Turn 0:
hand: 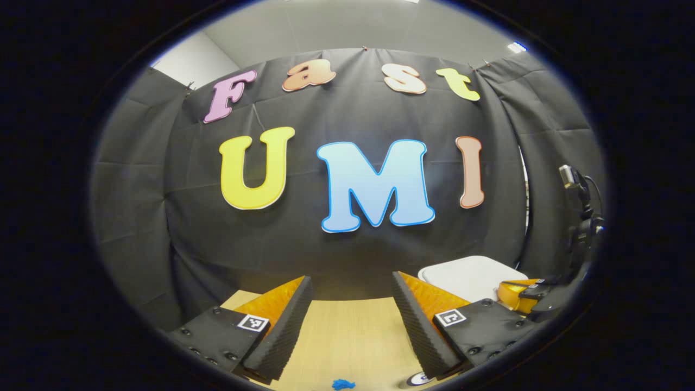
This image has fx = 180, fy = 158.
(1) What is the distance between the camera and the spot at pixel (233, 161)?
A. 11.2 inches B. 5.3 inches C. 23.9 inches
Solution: C
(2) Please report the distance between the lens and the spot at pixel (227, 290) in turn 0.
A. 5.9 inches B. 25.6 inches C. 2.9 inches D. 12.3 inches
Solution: B
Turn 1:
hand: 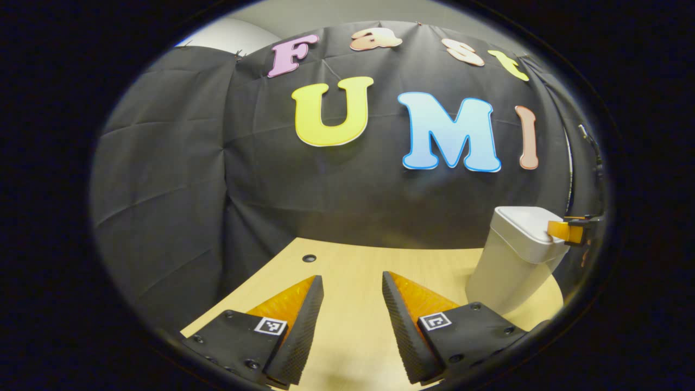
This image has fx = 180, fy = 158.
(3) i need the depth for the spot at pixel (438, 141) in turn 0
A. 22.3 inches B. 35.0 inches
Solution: A
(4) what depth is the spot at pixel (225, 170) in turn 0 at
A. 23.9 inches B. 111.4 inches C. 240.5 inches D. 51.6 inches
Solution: A
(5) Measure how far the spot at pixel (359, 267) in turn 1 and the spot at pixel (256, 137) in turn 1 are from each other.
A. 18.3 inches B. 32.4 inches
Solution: B
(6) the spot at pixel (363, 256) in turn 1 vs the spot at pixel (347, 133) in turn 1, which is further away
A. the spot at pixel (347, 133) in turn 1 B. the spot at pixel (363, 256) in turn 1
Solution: B
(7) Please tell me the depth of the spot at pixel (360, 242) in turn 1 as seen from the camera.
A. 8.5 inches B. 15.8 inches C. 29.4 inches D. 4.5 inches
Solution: C
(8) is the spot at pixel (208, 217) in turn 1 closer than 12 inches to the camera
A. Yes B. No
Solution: B
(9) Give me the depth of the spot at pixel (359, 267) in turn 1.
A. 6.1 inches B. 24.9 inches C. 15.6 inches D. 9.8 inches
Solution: B
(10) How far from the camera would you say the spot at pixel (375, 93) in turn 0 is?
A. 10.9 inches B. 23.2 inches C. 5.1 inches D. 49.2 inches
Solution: B
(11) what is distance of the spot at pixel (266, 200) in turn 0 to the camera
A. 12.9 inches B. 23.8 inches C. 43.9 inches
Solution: B
